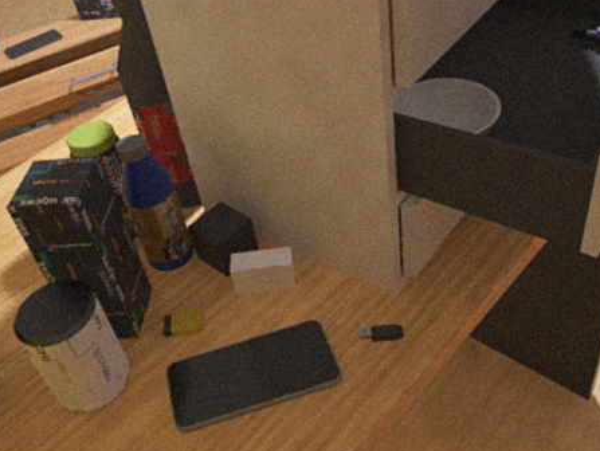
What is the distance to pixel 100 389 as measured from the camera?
0.601 m

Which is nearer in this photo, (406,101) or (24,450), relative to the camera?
(24,450)

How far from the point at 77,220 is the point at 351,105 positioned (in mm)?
252

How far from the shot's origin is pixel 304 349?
631mm

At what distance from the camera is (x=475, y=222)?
28.98 inches

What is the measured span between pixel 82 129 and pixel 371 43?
0.420 m

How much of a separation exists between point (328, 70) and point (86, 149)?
0.343 metres

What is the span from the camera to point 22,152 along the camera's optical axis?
1.856m

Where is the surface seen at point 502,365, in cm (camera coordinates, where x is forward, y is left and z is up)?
(141.0, -41.3, -28.6)

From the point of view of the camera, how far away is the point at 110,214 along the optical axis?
2.030 ft

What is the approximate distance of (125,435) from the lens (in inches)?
23.46

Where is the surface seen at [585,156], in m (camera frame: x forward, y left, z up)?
(0.601, -0.249, 0.061)

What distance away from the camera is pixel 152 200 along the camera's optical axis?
2.201ft

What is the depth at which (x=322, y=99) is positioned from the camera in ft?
1.830

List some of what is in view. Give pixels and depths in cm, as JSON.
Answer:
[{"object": "bottle", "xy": [153, 206], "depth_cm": 67.6}, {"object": "can", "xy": [73, 345], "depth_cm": 55.4}, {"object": "block", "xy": [222, 236], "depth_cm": 69.6}, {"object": "box", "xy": [262, 270], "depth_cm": 67.9}]

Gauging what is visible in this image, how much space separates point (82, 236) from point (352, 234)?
254 millimetres
